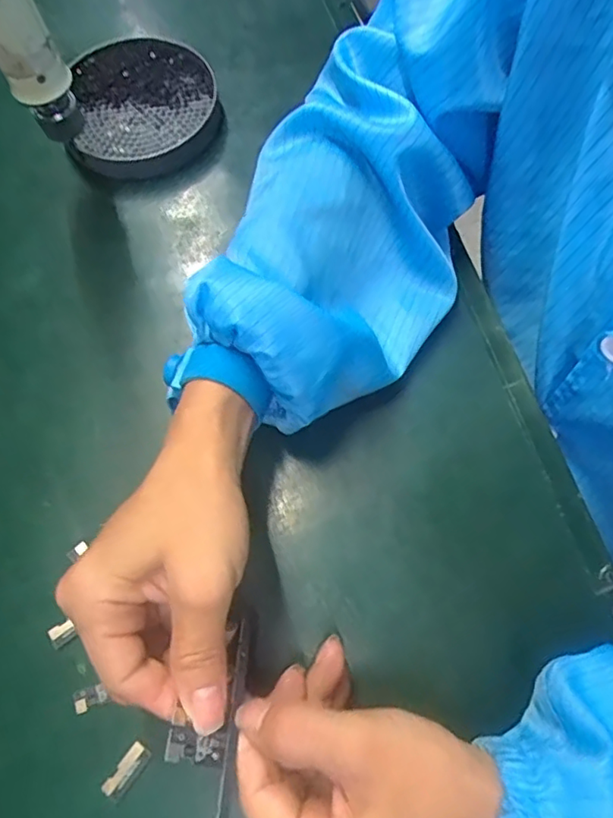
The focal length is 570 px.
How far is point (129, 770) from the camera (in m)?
0.269
